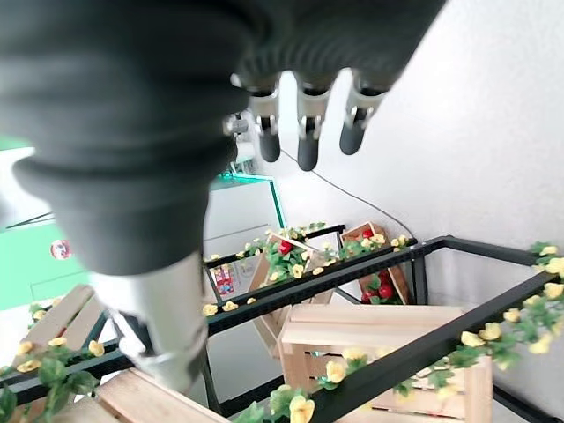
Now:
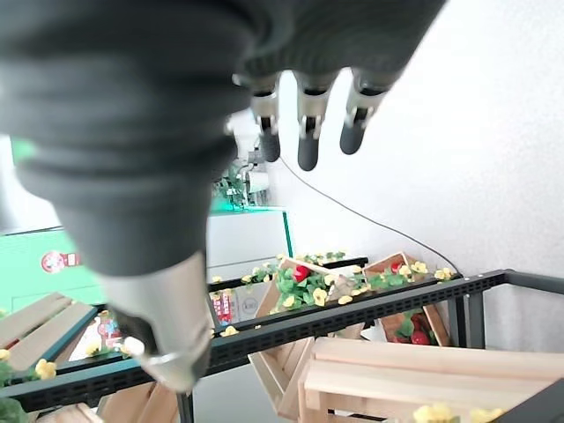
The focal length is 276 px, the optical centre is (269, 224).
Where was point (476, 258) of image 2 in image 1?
[426, 226]
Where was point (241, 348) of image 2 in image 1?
[237, 319]
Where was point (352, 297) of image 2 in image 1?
[323, 268]
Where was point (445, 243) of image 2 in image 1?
[403, 213]
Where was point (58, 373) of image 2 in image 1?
[105, 348]
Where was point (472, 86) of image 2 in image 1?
[422, 76]
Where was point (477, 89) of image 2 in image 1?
[425, 79]
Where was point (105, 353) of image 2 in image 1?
hidden
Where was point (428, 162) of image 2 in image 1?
[389, 142]
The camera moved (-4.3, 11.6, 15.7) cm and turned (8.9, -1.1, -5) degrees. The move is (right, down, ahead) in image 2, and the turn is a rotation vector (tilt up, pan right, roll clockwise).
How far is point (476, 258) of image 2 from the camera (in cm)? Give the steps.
Same point in image 1: (426, 226)
Lens distortion: small
With the camera's turn undone = (426, 226) rotated by (-8.9, 1.1, 5) degrees = (433, 284)
Shift in x = 433 − 476 = -43 px
Pixels from centre = 433 − 269 = 164 px
Depth = (focal length × move right − pixels from centre × move ahead) ÷ shift = (276 × (-4.3) − 164 × 15.7) ÷ (-43) = (-1186.8 − 2574.8) ÷ (-43) = -3761.6 ÷ (-43) = 87.5 cm
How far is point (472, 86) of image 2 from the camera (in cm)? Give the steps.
Same point in image 1: (422, 76)
Lens distortion: small
With the camera's turn undone = (422, 76) rotated by (-8.9, 1.1, 5) degrees = (429, 139)
Shift in y = 139 − 86 = 53 px
Pixels from centre = 139 − 224 = -85 px
Depth = (focal length × move down − pixels from centre × move ahead) ÷ shift = (276 × 11.6 − (-85) × 15.7) ÷ 53 = (3201.6 − (-1334.5)) ÷ 53 = 4536.1 ÷ 53 = 85.6 cm
